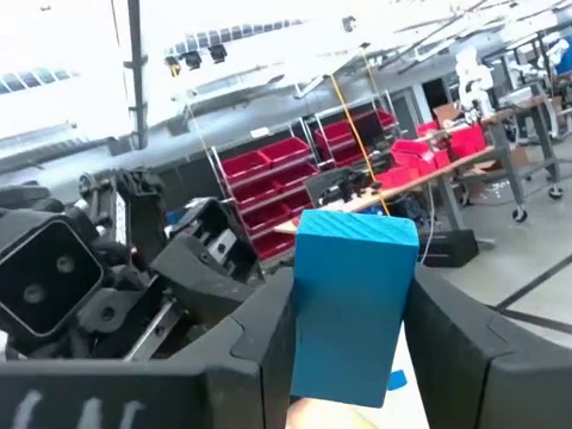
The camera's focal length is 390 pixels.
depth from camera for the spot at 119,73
336 cm
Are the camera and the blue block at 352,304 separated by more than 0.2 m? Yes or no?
No
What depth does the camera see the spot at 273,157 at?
445 cm
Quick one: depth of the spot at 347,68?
479 cm
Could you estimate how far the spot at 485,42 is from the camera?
476 cm
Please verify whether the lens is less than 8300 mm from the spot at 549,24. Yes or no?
Yes
